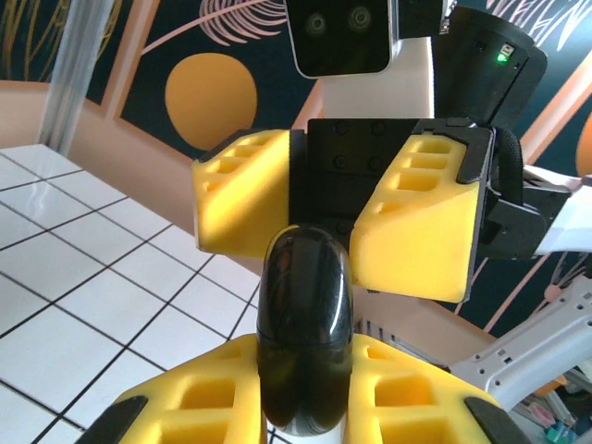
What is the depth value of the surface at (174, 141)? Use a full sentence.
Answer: From the lens, the surface at (174, 141) is about 0.713 m away.
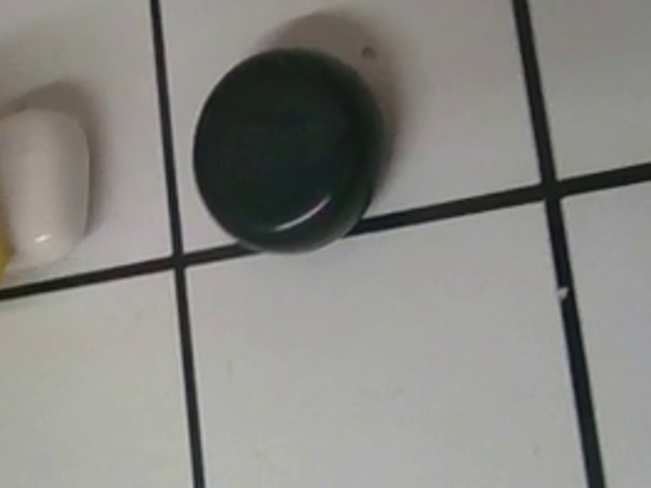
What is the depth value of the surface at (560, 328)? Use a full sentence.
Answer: From the lens, the surface at (560, 328) is about 0.215 m away.
